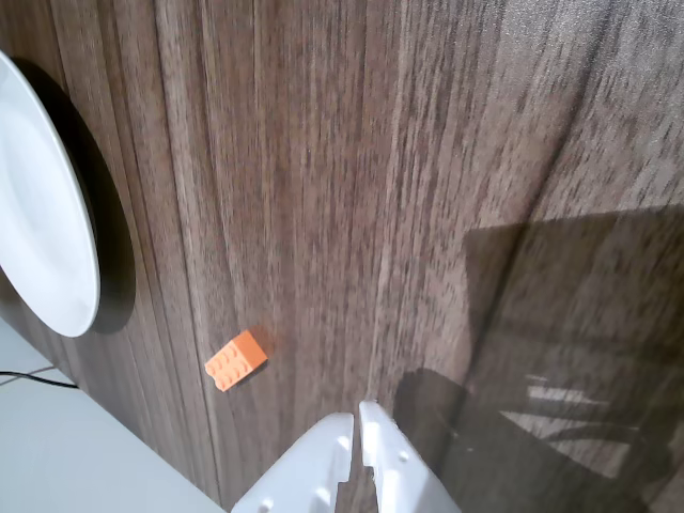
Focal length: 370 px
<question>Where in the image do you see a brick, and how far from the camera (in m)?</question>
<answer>(236, 360), 0.173 m</answer>
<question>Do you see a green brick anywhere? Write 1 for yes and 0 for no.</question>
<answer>0</answer>
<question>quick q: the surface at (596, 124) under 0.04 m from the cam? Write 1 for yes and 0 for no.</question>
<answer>0</answer>
